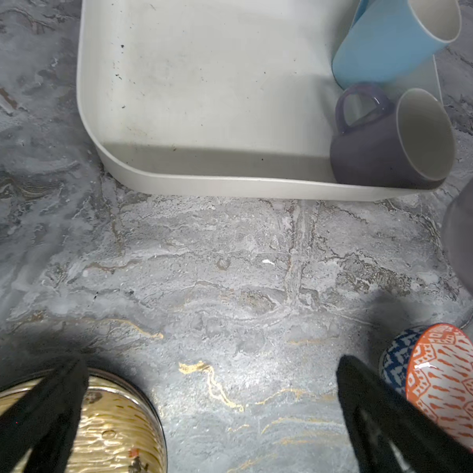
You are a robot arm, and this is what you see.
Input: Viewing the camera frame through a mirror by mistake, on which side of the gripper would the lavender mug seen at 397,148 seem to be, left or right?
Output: left
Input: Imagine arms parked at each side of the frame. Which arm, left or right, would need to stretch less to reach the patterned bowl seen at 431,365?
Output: right
